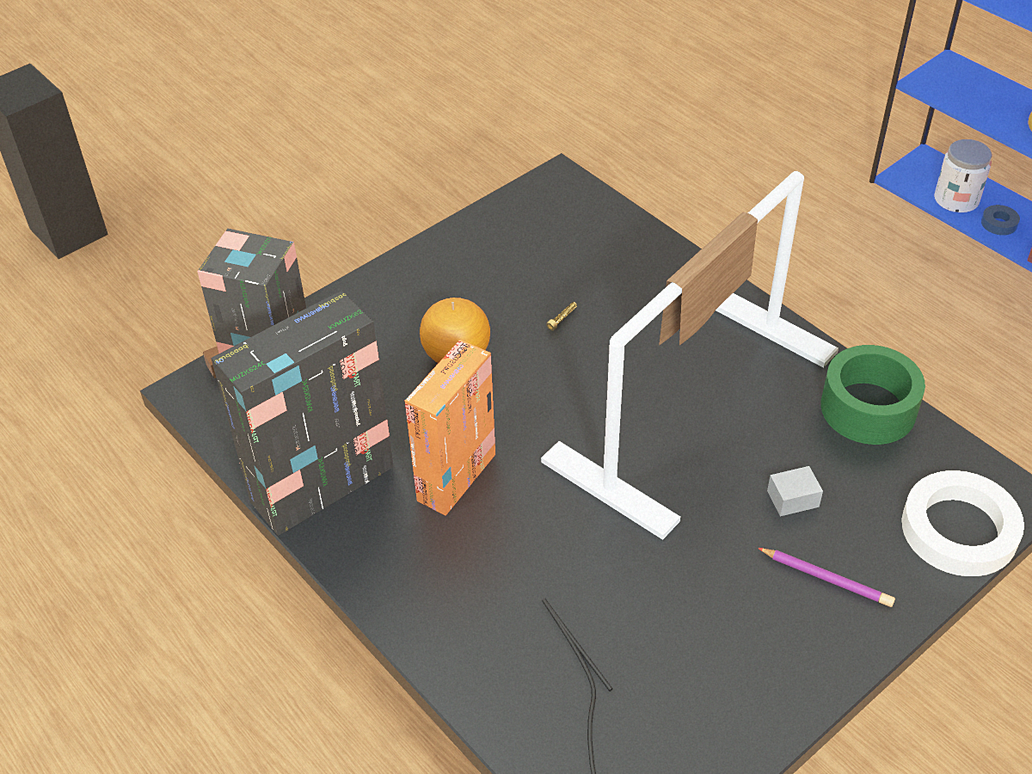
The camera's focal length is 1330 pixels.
Question: width of the block near <795, 491>?
Answer: 0.05 m

Question: width of the roll of tape near <952, 551>?
Answer: 0.11 m

Question: What's the depth of the pen in this frame?
Answer: 1.31 m

Question: need distance the roll of tape near <952, 551> to the block near <795, 491>
Answer: 0.16 m

